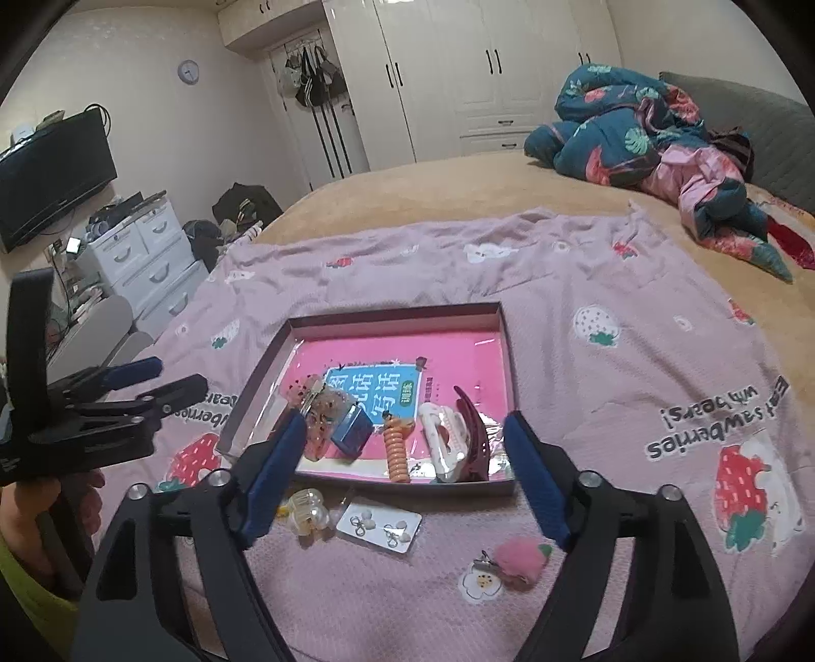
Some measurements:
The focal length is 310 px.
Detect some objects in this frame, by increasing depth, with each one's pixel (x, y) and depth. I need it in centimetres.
- pink strawberry hair clip: [523, 560]; 16.0 cm
- earring card: [389, 522]; 22.5 cm
- dark red hair claw clip: [476, 469]; 22.9 cm
- small blue box: [351, 435]; 28.3 cm
- orange spiral hair tie: [396, 431]; 28.5 cm
- white drawer cabinet: [166, 304]; 119.1 cm

